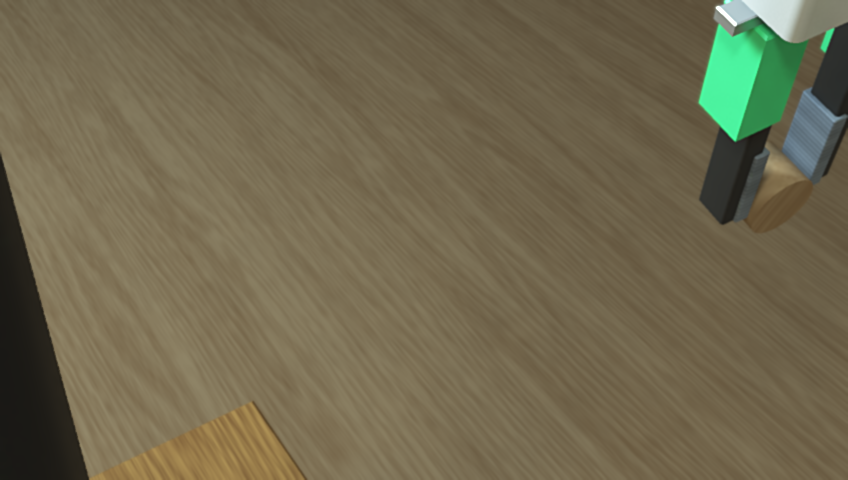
Input: camera to the surface at (722, 186) distance pls
Answer in feet. Tell me briefly.
Output: 1.4 ft or so.
Input: How far is the surface at (783, 61) from where the picture was taken? Answer in feet. Tell me briefly.
Output: I'd estimate 1.2 ft.
Input: Need to know the nearer one: the surface at (19, 400) or the surface at (445, 347). Tell me briefly.
Output: It's the surface at (19, 400).
Input: Who is nearer to the camera, the surface at (595, 161) or the surface at (81, 400)? Tell me briefly.
Output: The closer one is the surface at (81, 400).
Input: Give the depth of the surface at (298, 118) relative to the camera. Answer in feet. Tell me briefly.
Output: It's 7.1 ft away.
Input: Judging from the image, how far is the surface at (19, 400) from the surface at (783, 61)? Answer in feet. Tell me briefly.
Output: My estimate is 0.9 ft.
